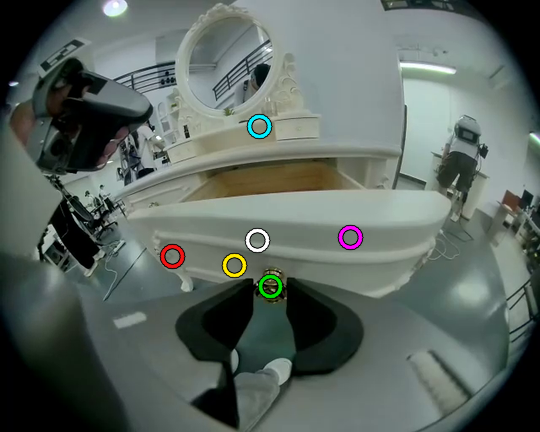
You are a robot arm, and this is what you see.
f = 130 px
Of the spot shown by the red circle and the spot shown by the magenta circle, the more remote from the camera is the spot shown by the red circle.
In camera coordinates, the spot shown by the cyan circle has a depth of 449 mm.
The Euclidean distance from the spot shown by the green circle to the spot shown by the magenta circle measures 74 mm.
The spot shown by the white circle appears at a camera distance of 99 mm.
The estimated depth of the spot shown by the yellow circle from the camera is 115 mm.
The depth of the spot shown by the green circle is 99 mm.
